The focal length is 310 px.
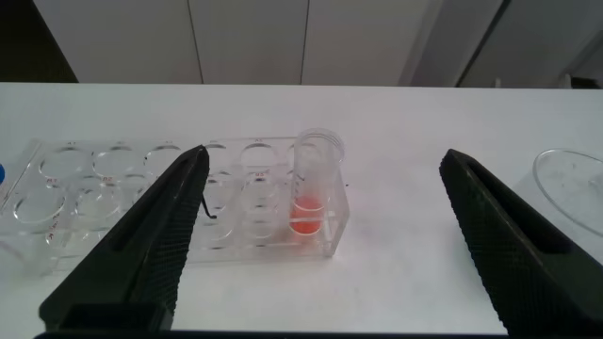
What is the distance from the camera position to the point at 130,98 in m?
0.374

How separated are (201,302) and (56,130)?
0.259 meters

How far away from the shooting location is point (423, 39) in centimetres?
85.8

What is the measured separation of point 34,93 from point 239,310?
0.369 meters

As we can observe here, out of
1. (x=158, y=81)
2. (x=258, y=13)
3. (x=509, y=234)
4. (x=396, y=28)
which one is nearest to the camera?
(x=509, y=234)

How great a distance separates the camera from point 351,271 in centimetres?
25.5

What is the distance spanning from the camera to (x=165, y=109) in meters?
0.365

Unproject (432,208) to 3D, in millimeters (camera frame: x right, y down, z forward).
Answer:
(136, 40, 301)

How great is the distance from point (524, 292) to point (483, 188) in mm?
31

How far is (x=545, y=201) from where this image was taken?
0.649ft

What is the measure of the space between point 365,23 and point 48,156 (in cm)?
91.2

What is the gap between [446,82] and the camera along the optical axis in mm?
1136

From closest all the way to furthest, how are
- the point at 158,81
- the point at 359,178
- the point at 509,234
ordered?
the point at 509,234, the point at 359,178, the point at 158,81

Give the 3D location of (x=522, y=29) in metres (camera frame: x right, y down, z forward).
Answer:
(0.995, -0.609, 1.323)

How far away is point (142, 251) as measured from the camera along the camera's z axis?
0.240 feet

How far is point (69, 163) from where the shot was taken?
0.225 m

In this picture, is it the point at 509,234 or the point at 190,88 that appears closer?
the point at 509,234

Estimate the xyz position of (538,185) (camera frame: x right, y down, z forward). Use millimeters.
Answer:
(164, 12, 204)

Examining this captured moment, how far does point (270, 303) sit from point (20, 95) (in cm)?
39.2

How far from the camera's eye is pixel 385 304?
241 millimetres

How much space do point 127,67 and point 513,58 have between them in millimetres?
1657

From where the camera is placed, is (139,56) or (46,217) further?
(139,56)

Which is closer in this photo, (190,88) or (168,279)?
(168,279)
